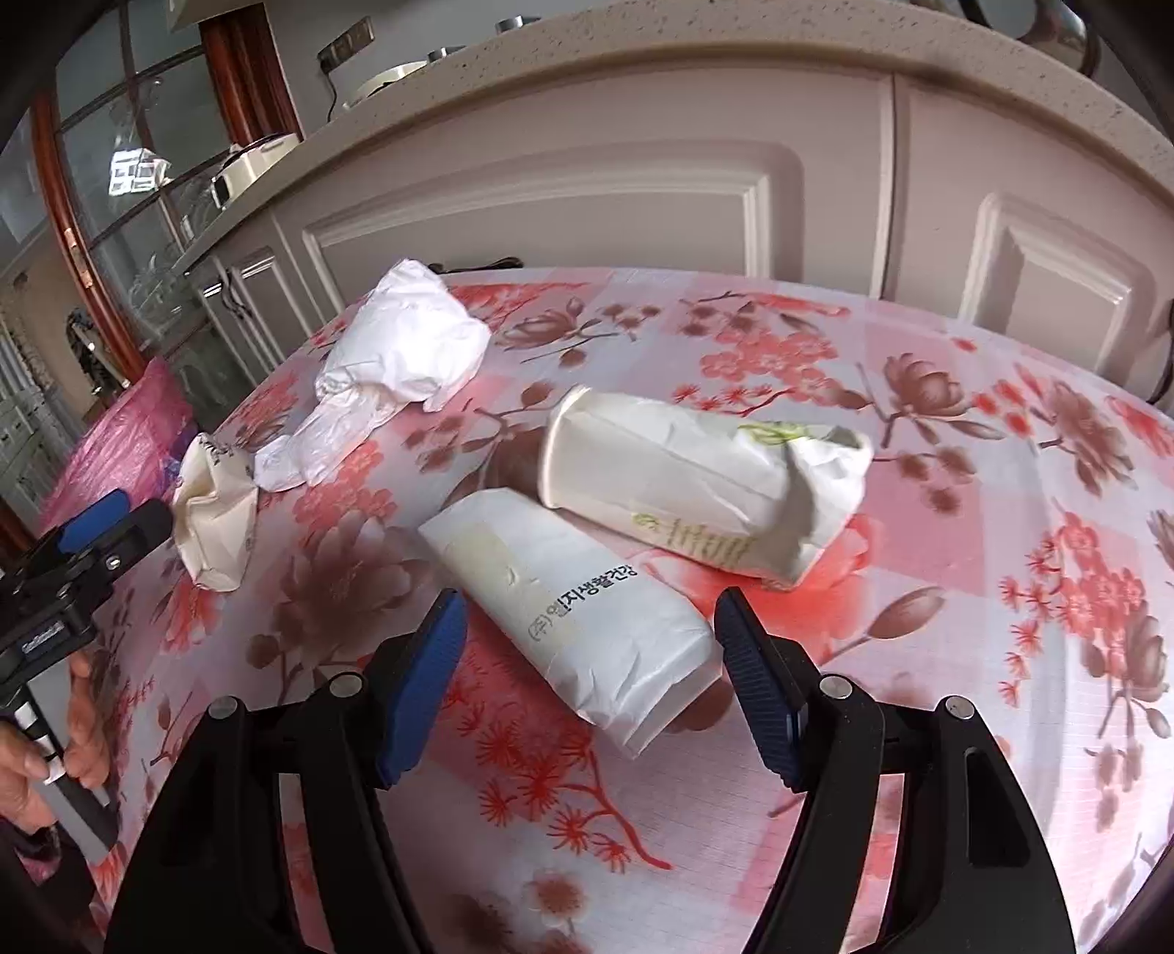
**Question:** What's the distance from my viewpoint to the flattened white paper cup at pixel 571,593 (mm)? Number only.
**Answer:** 112

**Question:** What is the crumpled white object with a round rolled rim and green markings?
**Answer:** A crushed paper cup

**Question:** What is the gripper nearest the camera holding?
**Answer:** It isn't holding anything; its jaws are open around a flattened white paper item with Korean writing.

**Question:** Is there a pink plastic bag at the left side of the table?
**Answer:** Yes, there is a shiny pink plastic bag at the left.

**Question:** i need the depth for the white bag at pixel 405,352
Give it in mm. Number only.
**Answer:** 197

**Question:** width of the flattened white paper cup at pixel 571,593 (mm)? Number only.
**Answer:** 36

